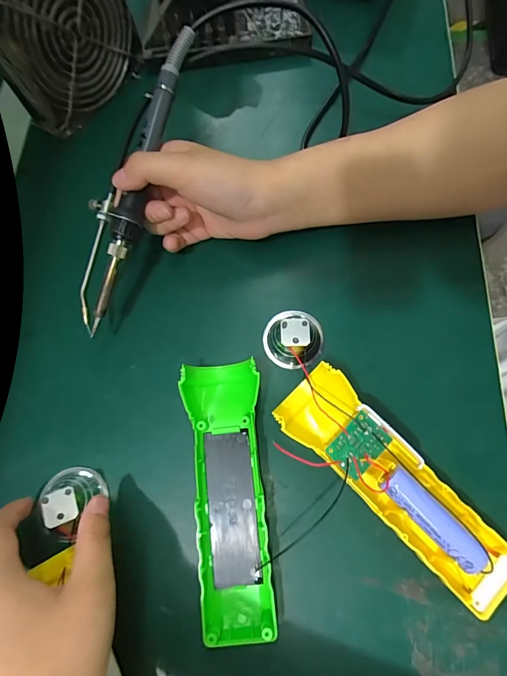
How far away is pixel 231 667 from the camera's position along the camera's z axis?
0.223 meters

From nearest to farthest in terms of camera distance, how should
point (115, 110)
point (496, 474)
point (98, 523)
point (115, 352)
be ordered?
point (98, 523), point (496, 474), point (115, 352), point (115, 110)

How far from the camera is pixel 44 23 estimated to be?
279mm

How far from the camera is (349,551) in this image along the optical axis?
238mm

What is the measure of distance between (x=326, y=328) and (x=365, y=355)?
0.110ft

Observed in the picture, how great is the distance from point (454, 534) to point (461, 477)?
4.6cm

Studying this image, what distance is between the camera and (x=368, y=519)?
0.805 ft

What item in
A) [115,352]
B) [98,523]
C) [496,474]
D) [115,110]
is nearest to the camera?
[98,523]

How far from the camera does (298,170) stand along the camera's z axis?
0.250 m

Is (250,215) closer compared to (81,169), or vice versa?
(250,215)

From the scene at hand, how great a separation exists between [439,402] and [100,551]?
0.230 metres

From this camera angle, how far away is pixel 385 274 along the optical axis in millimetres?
290

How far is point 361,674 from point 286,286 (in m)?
0.248

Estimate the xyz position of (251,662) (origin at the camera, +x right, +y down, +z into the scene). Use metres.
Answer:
(-0.001, 0.193, 0.224)

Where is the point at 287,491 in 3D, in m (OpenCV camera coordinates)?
(0.023, 0.102, 0.250)

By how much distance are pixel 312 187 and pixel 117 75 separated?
23.8 centimetres

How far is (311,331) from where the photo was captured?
0.259 metres

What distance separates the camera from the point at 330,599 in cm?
22.9

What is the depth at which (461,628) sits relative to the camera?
8.72 inches

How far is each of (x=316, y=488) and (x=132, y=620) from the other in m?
0.135

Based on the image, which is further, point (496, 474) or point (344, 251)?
point (344, 251)

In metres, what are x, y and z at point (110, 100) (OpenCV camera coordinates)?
(-0.135, -0.225, 0.356)

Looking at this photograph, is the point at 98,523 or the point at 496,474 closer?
the point at 98,523
